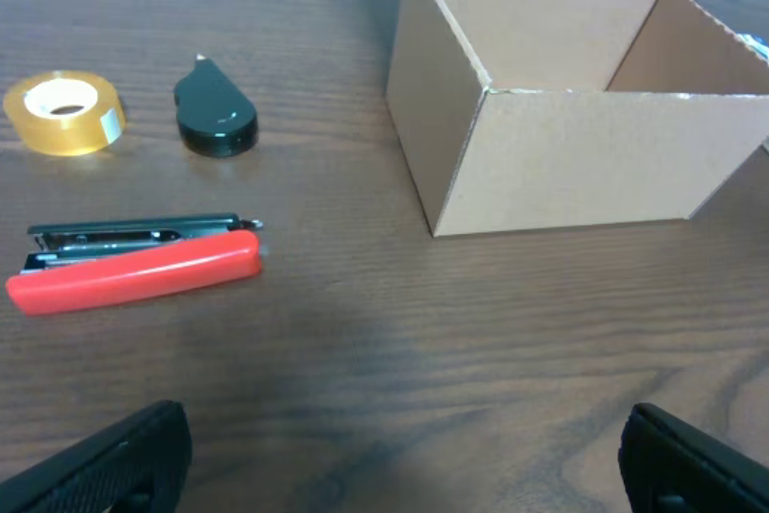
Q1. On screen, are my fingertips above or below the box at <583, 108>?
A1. Below.

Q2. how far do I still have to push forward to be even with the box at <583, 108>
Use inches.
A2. 6.0 inches.

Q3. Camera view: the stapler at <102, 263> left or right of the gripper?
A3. Left.

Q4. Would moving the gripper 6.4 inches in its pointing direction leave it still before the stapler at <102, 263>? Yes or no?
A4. No.

